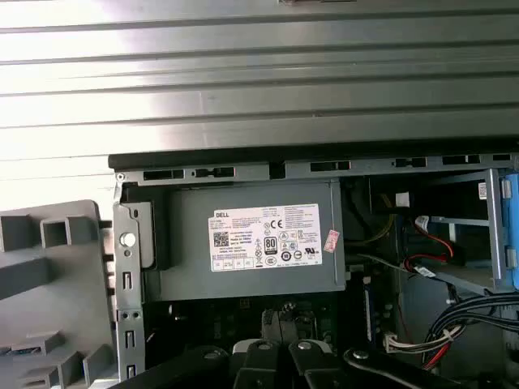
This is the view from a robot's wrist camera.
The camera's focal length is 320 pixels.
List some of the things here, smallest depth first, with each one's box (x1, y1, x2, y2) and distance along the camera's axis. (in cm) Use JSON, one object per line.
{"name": "gray metal power supply", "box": [152, 180, 345, 301], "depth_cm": 22.4}
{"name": "black cable bundle", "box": [422, 293, 519, 369], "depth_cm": 30.9}
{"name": "white cable connector", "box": [383, 332, 398, 353], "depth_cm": 34.2}

